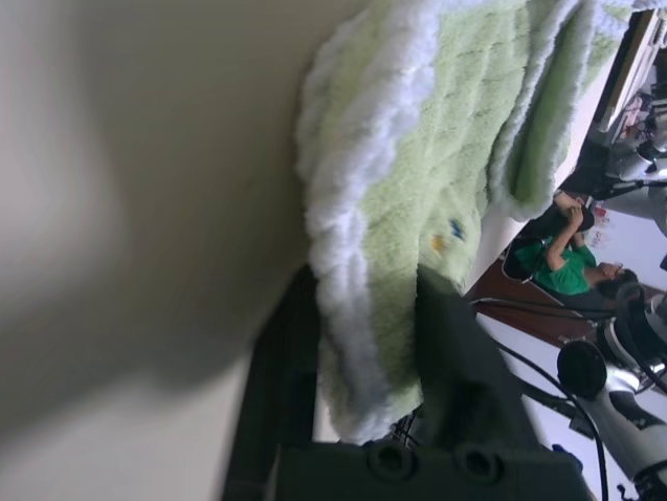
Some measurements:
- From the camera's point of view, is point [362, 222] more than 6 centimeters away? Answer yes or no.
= Yes.
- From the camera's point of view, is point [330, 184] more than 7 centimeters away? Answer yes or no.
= Yes.
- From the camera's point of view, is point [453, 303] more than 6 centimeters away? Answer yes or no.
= Yes.
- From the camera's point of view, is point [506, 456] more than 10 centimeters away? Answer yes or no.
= No.
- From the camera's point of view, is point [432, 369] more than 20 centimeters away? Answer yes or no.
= No.
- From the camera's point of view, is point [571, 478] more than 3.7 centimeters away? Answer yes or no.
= Yes.
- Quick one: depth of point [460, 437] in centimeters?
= 8.3
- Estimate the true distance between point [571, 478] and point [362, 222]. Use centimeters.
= 5.9
